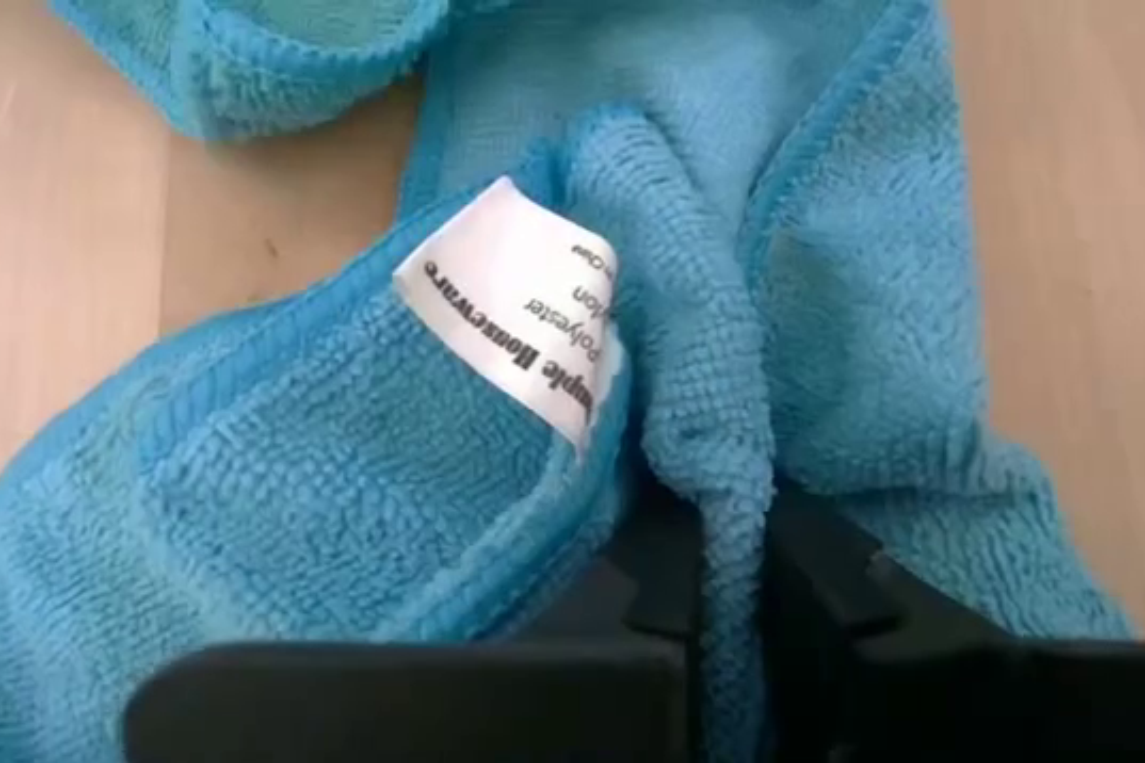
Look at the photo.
Query: Is the white tag more than 1.5 cm wide, edge to edge?
Result: yes
Query: What depth would a depth sensor at the camera report for the white tag? (in cm) Digits only.
Result: 9.2
